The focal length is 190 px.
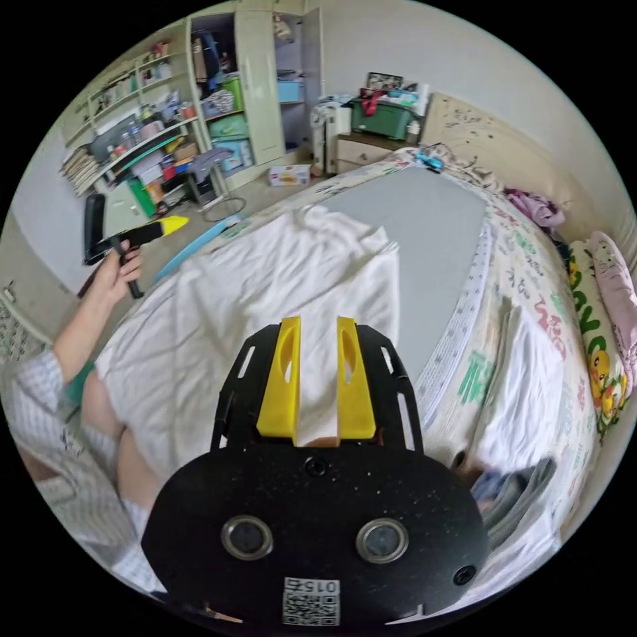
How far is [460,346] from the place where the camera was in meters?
0.295

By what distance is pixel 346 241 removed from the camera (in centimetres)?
40.2

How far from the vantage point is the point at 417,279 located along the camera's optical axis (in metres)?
0.365

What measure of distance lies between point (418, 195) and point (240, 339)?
0.791m

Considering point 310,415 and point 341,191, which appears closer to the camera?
point 310,415

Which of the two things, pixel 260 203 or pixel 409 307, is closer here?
pixel 409 307

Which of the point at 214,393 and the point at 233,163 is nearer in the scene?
the point at 214,393

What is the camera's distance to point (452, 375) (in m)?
0.272

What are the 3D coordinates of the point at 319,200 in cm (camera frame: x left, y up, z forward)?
(-0.7, 40.2, 54.7)

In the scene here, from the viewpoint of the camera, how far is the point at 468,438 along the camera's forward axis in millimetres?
220

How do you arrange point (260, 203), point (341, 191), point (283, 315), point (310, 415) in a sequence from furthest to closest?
1. point (260, 203)
2. point (341, 191)
3. point (283, 315)
4. point (310, 415)

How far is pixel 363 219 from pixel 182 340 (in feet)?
1.739

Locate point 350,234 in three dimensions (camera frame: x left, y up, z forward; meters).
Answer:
(-0.076, 0.204, 0.408)

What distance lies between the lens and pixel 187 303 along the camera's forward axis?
1.114ft

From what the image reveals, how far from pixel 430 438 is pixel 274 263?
1.430 feet

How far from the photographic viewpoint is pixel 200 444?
0.220 m

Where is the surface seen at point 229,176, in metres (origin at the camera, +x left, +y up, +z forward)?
(0.944, 1.570, 1.528)

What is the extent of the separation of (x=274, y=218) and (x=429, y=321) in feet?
1.556

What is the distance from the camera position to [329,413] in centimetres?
24.9

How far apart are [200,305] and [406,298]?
0.412 metres

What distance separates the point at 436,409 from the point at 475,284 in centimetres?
32.7

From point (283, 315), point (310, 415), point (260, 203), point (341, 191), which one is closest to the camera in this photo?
point (310, 415)

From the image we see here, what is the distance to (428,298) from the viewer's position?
343 mm
